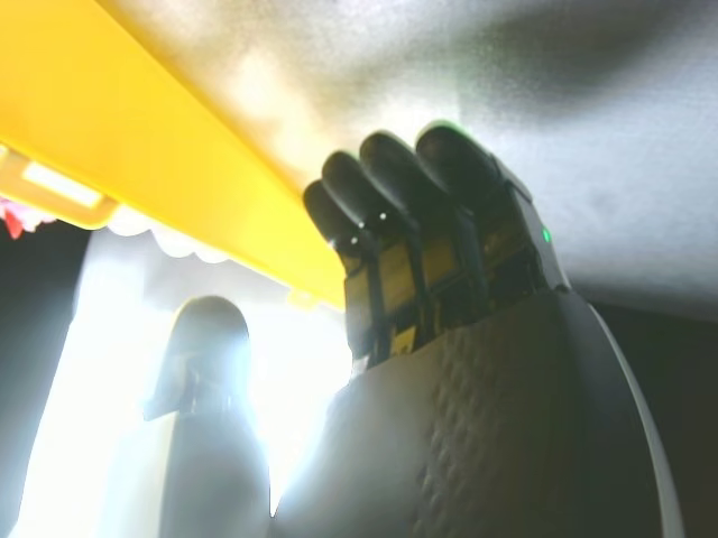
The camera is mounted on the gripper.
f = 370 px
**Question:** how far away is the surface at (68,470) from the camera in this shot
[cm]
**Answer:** around 42.8 cm

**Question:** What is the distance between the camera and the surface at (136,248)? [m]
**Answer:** around 0.479 m

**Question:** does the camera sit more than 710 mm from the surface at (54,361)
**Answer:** no

